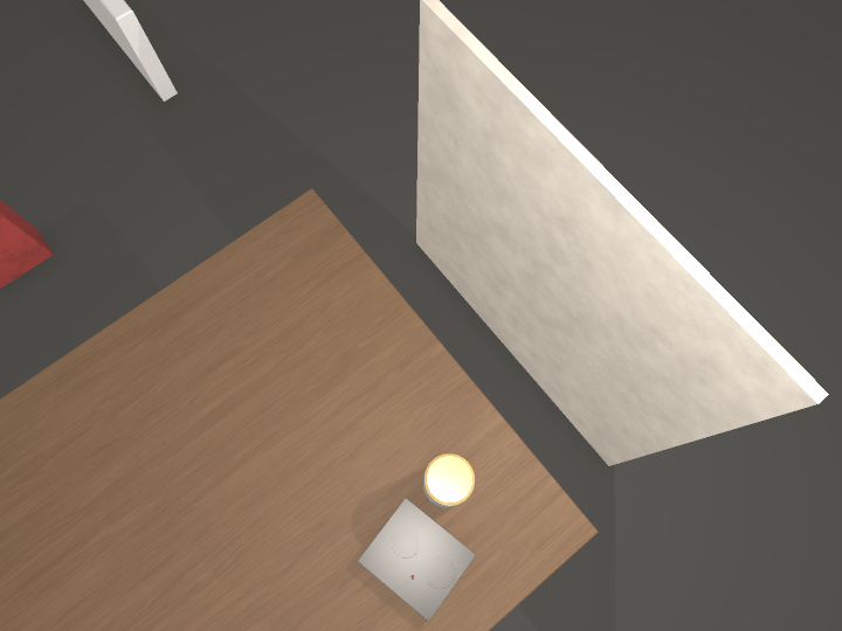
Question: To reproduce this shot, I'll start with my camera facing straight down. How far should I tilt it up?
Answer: 18 deg.

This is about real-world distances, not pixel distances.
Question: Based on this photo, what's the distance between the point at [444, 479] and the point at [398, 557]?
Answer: 15.9 centimeters.

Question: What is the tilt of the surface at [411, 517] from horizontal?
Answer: 0 deg.

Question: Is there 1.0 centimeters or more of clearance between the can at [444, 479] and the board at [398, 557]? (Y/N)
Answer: Y.

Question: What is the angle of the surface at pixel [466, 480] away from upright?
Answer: 88 deg.

